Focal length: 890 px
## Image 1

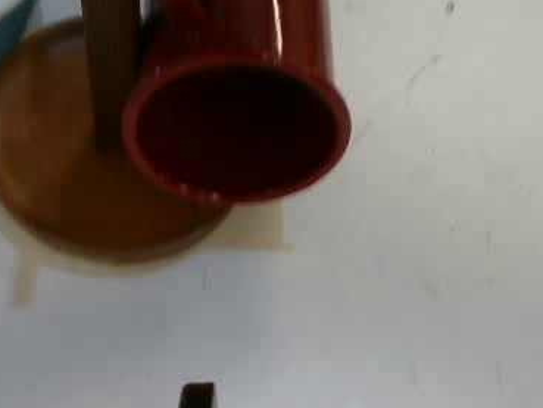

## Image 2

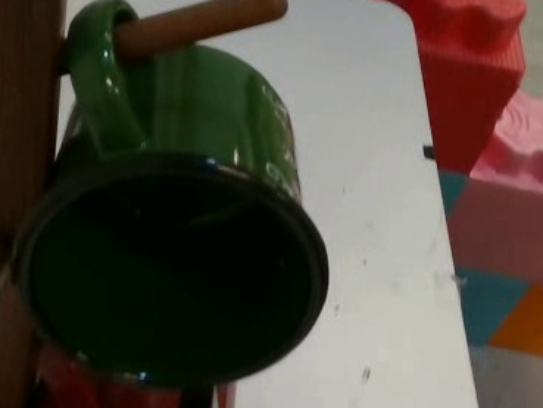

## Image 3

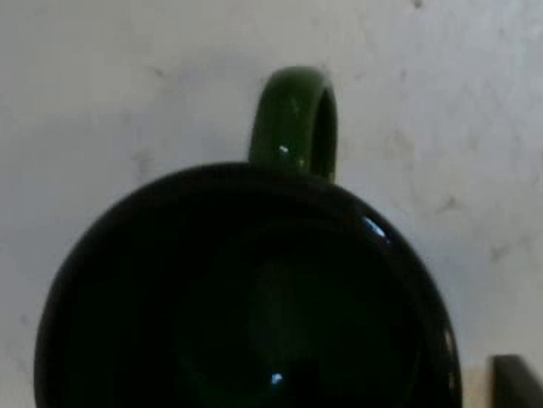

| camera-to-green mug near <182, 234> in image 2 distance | 31.1 cm |
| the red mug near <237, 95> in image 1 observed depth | 45.1 cm |
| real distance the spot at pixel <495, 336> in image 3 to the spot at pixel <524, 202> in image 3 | 3.7 cm |
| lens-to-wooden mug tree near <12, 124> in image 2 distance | 24.7 cm |
